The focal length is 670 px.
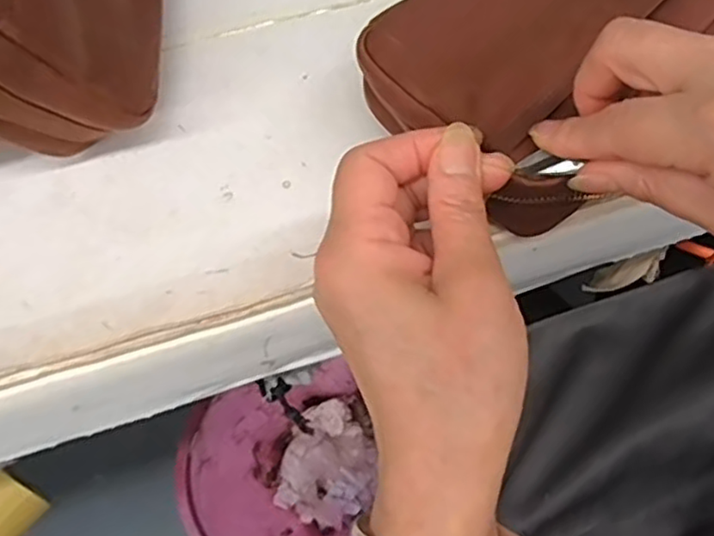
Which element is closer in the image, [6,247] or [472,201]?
[472,201]

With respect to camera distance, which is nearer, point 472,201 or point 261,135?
point 472,201

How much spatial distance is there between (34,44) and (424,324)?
0.191m

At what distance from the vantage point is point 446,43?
0.913 feet

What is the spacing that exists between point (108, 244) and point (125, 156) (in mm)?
47

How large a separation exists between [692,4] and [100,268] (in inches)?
11.35

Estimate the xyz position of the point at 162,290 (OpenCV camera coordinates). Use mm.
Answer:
(-82, 8, 320)

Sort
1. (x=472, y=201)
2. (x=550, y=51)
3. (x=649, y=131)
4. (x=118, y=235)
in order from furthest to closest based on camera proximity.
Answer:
(x=118, y=235)
(x=550, y=51)
(x=472, y=201)
(x=649, y=131)

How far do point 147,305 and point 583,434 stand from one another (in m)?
0.303

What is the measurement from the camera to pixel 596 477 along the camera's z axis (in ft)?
1.378

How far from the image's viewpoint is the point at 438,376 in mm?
206

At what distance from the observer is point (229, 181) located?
33.9 centimetres

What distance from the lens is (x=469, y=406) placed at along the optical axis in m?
0.205

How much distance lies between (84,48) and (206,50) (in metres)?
0.074

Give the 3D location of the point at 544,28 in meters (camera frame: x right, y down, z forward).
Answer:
(0.081, -0.104, 0.270)

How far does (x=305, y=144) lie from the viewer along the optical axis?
0.339 metres

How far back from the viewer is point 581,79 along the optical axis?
220 millimetres

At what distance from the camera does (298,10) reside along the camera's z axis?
0.363 meters

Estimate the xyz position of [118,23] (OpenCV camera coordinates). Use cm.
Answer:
(-10.6, -11.3, 31.9)

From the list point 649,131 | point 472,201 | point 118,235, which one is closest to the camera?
point 649,131

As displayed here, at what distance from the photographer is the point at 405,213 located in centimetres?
25.5

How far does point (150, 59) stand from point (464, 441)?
0.238 meters
